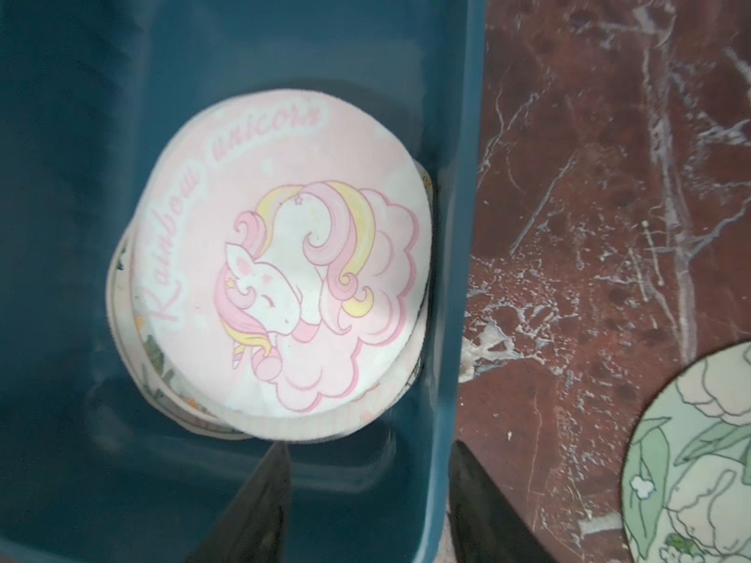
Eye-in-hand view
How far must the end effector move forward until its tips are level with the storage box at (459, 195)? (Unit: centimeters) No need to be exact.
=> Around 7 centimeters forward.
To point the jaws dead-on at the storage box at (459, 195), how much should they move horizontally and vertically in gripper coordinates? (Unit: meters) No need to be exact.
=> Move 0.04 meters to the right and 0.06 meters up.
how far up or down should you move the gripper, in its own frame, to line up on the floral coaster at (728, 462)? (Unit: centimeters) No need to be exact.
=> Go 8 centimeters down.
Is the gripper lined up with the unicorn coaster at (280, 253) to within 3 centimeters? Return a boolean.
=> False
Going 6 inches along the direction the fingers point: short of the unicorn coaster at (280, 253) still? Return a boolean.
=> False
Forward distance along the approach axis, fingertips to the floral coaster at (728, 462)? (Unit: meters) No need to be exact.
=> I'd say 0.05 meters.
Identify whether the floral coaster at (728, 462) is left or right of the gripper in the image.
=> Right, judging by the image.
